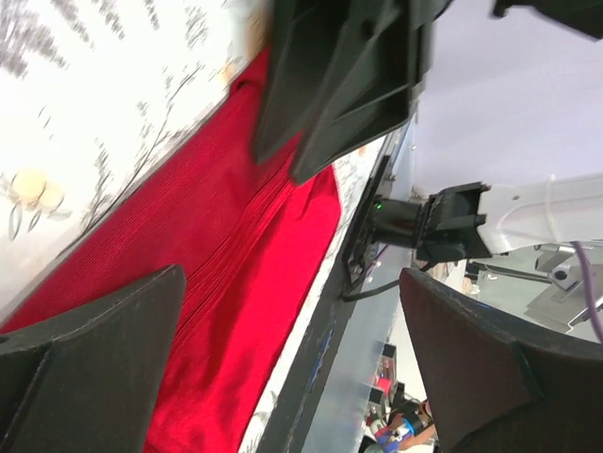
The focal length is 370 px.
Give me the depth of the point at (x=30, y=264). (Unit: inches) Around 4.6 in
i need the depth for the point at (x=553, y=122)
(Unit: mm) Around 594 mm
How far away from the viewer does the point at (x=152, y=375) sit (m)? Around 0.117 m
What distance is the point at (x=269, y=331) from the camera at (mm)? Around 262 mm
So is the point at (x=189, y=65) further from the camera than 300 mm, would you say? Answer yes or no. No
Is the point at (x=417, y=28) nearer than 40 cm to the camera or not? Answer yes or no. Yes
